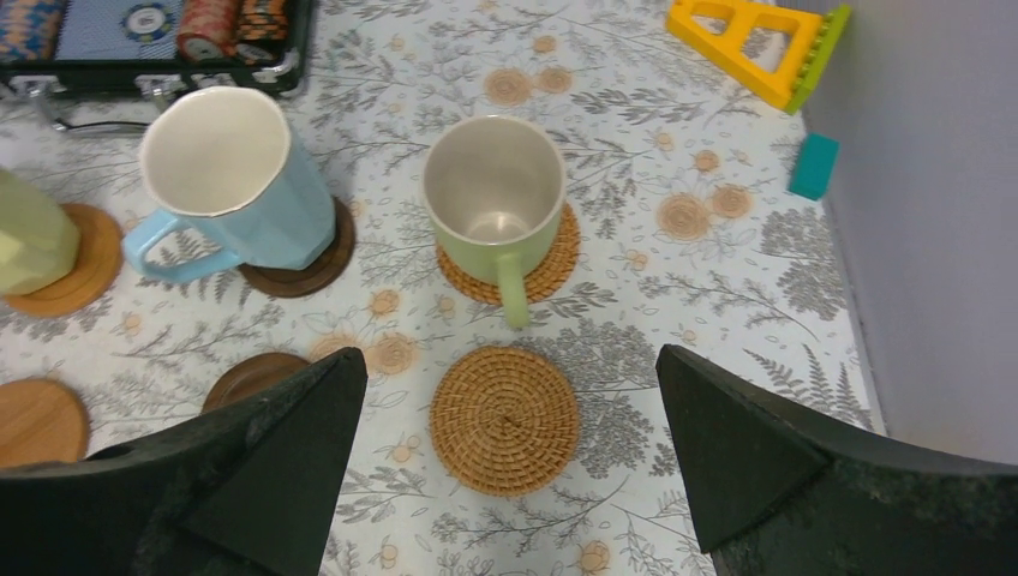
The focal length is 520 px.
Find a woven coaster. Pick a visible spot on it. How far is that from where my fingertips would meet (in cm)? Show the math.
Where the fingertips would meet: at (511, 358), depth ~ 14.9 cm
Woven coaster: at (503, 405), depth ~ 34.8 cm
Ahead = object depth - fingertip depth = 34.8 - 14.9 = 19.9 cm
Right of the fingertips ~ -0.6 cm
Down from the fingertips ~ 5.6 cm
Total distance = sqrt(ahead**2 + right**2 + down**2) = sqrt(19.9**2 + (-0.6)**2 + 5.6**2) = 20.7 cm
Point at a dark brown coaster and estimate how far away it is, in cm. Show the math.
Pixel: (263, 371)
Opposite edges: (208, 395), (297, 356)
Span in the image = sqrt((297 - 208)**2 + (395 - 356)**2) = 97 px
Physical span ~ 6.4 cm
Distance = focal length * physical span / span in the image = 520 * 6.4 / 97 = 34.3 cm
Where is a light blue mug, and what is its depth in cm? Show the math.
Pixel: (231, 177)
Opposite edges: (212, 88), (233, 267)
Span in the image = sqrt((233 - 212)**2 + (267 - 88)**2) = 180 px
Physical span ~ 11.0 cm
Distance = focal length * physical span / span in the image = 520 * 11.0 / 180 = 31.8 cm
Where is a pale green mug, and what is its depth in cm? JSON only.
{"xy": [492, 165], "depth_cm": 32.5}
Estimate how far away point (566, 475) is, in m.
0.340
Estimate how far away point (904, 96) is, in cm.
36.1
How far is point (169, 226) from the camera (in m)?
0.279
